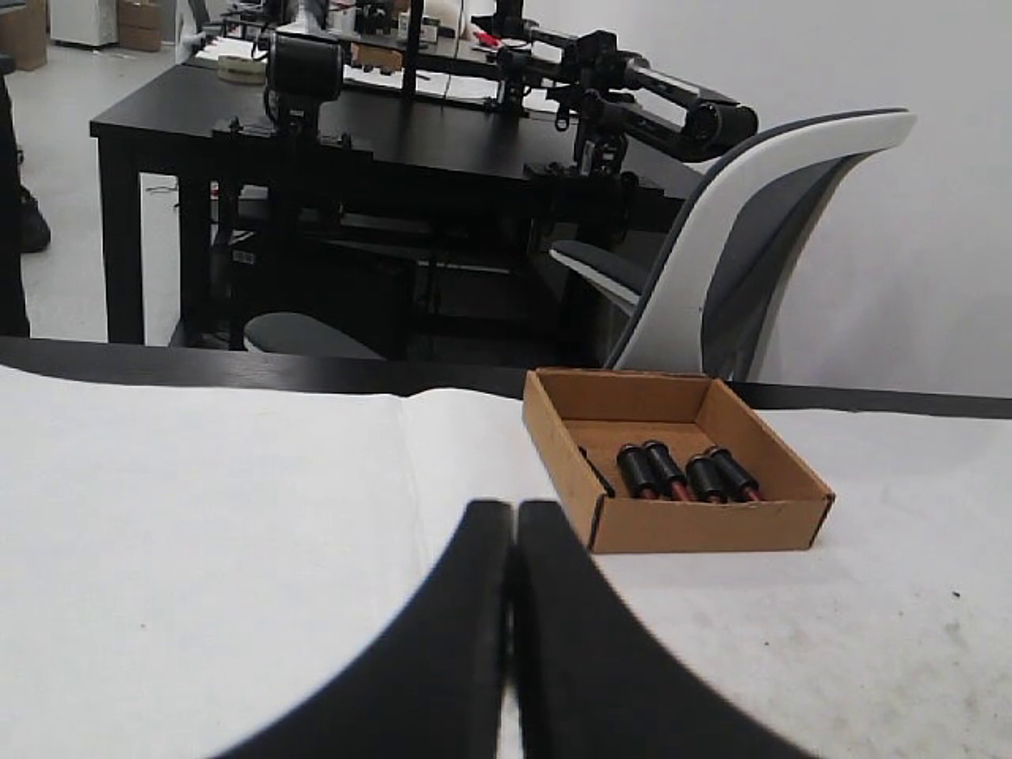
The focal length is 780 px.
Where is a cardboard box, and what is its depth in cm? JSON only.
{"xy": [132, 24], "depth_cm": 455.9}
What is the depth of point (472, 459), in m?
0.510
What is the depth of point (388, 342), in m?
1.958
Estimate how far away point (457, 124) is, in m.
1.651
